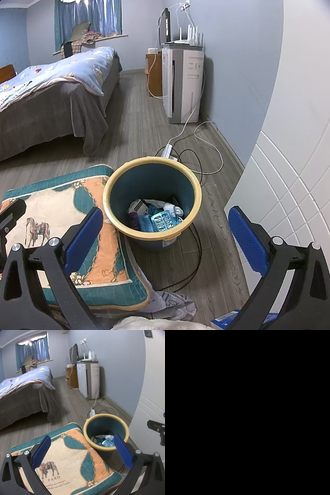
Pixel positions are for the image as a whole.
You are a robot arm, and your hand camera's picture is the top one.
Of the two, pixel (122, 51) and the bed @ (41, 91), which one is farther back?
Pixel (122, 51).

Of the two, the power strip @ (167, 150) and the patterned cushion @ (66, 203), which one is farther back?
The power strip.

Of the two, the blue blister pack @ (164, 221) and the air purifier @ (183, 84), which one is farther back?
The air purifier.

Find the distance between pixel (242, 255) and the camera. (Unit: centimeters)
Roughly 45 centimeters.

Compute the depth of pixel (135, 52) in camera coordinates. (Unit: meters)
Roughly 2.50 meters.

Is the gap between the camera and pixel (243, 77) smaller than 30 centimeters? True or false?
False.

